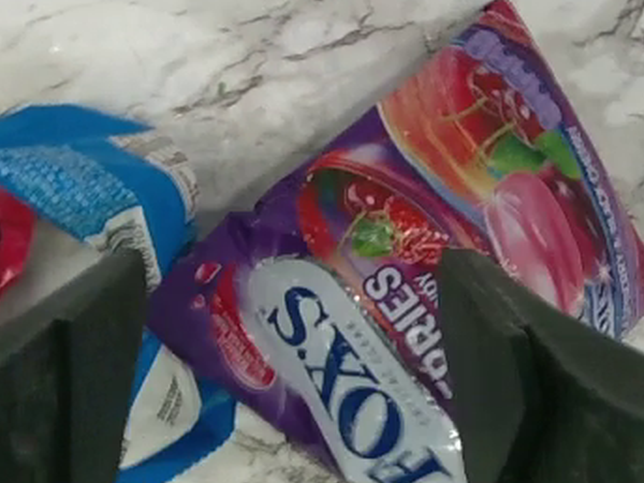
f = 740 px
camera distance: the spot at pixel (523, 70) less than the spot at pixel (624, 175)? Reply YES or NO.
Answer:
YES
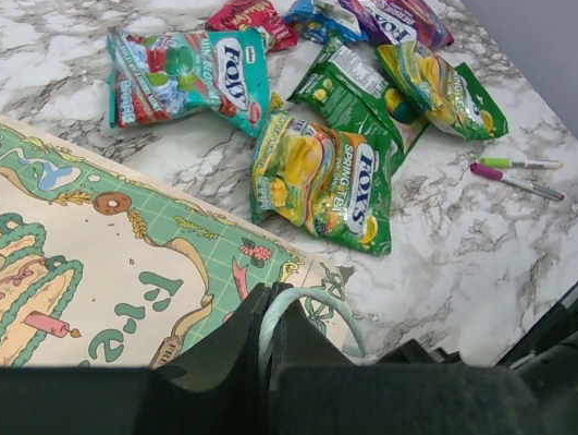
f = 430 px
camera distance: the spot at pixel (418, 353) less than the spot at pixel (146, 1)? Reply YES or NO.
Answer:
YES
